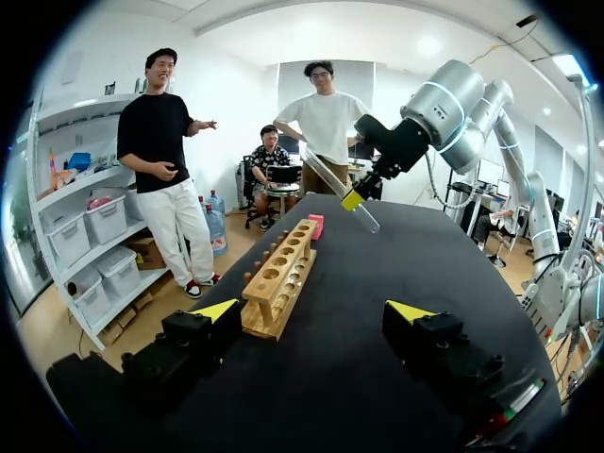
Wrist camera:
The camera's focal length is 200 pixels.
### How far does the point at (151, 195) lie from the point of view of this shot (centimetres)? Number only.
83.0

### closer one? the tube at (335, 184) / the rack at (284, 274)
rack

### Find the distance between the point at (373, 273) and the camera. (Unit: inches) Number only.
15.8

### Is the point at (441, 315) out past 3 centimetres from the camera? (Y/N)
Y

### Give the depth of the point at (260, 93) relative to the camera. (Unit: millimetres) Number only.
2502

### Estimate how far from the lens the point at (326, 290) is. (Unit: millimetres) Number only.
349

